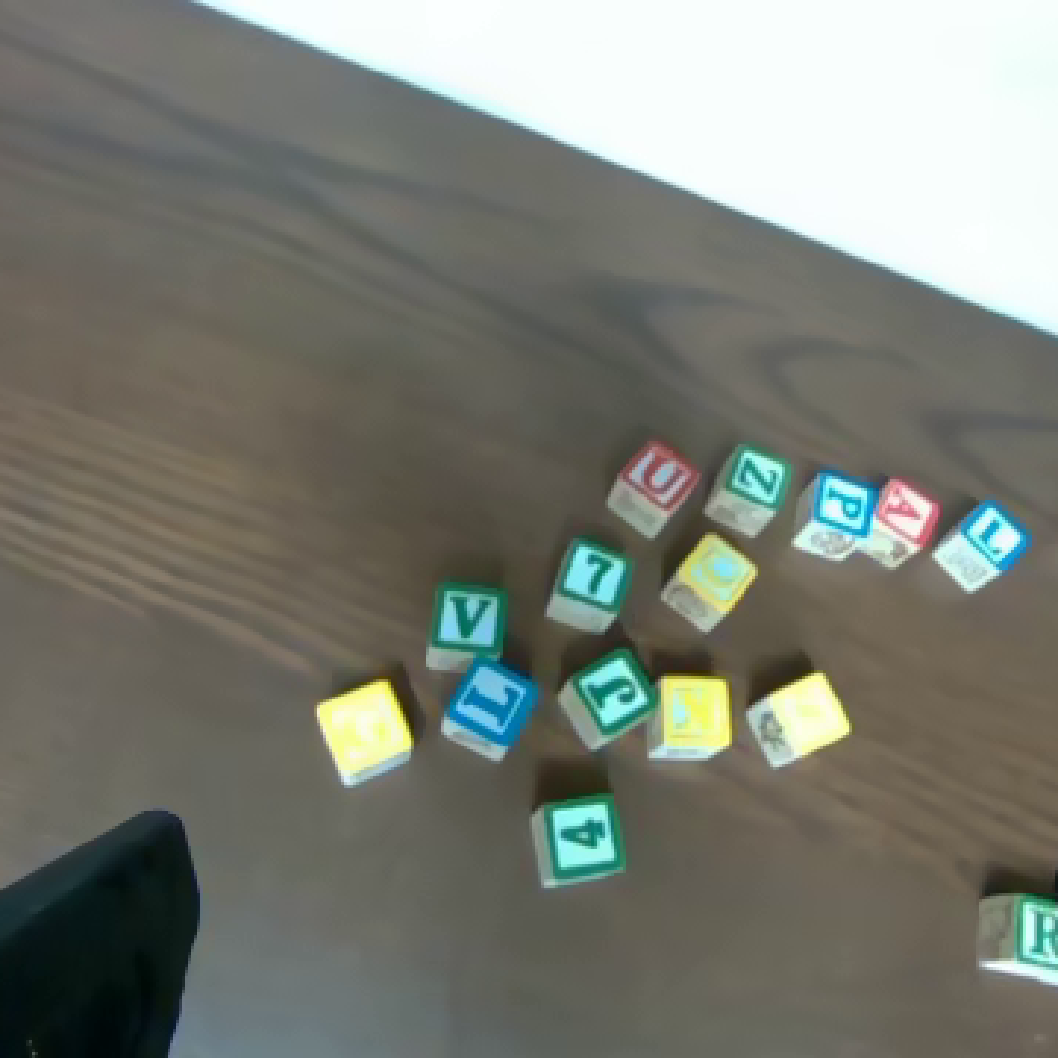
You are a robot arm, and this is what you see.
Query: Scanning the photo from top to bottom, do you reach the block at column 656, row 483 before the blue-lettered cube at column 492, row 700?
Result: yes
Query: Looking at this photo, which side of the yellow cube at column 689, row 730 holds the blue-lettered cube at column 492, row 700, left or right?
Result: left
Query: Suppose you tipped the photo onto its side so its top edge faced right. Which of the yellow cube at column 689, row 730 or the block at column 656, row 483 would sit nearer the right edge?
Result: the block
